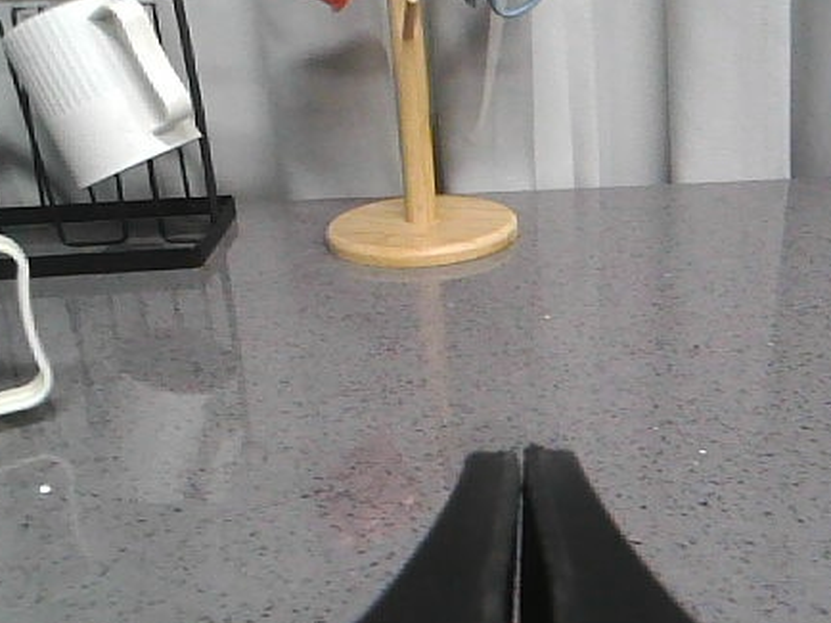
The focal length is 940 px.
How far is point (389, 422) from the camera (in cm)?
41.0
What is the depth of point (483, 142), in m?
0.762
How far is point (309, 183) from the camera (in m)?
0.780
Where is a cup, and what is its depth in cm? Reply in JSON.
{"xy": [108, 94], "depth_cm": 55.7}
